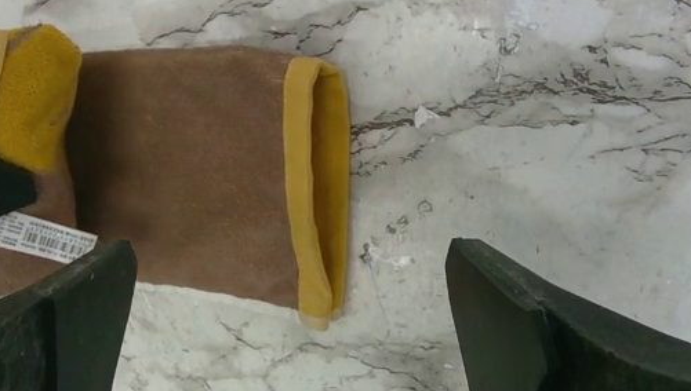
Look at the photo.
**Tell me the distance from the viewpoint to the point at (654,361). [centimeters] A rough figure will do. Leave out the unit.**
7

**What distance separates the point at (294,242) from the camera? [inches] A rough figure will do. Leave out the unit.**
10

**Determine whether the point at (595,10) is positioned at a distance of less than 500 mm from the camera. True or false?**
True.

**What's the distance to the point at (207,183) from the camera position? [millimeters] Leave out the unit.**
290

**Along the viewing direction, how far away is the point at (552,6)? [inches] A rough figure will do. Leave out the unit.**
8

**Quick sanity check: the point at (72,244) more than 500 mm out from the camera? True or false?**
False.

